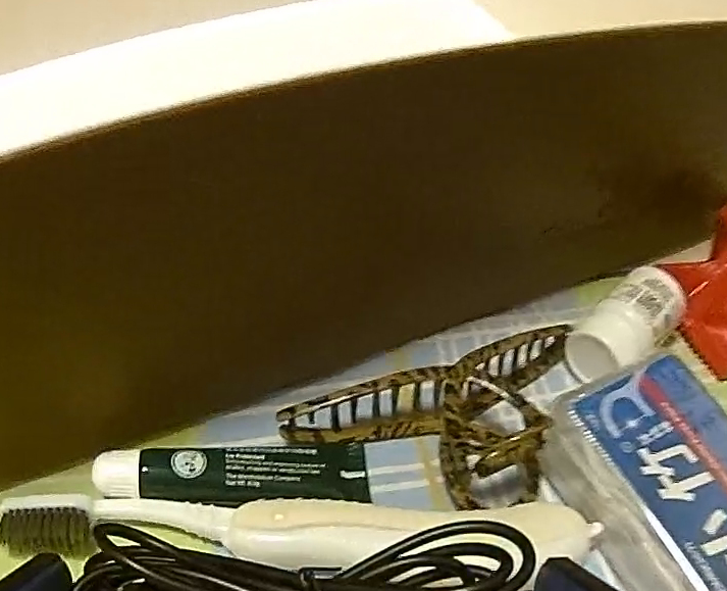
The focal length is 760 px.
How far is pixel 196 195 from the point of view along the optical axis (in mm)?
168

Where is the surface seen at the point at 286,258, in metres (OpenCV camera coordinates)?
(-0.020, -0.010, 0.198)

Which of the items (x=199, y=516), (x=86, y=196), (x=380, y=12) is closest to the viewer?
(x=86, y=196)

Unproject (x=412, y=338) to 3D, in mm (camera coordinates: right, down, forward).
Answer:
(16, 14, 257)

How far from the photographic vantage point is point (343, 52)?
38.3 centimetres

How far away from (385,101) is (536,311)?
0.420ft

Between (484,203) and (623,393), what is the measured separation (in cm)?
6.9

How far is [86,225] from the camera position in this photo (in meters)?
0.159

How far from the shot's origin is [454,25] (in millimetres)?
415

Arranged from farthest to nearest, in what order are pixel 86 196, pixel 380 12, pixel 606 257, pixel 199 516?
1. pixel 380 12
2. pixel 606 257
3. pixel 199 516
4. pixel 86 196

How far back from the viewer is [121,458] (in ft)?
0.694

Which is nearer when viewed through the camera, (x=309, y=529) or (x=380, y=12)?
(x=309, y=529)

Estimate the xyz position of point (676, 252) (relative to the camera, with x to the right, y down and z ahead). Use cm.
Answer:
(13.3, -2.1, 30.6)

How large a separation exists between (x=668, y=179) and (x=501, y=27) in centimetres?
19.9

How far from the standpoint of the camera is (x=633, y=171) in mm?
246

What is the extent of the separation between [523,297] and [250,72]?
182mm

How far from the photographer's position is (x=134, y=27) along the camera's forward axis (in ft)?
1.236

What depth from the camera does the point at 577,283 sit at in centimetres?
28.4

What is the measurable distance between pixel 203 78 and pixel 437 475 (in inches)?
9.11

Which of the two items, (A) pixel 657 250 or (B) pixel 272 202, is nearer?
(B) pixel 272 202

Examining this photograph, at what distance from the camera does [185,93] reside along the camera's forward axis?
0.349 metres

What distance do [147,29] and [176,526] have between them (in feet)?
0.921
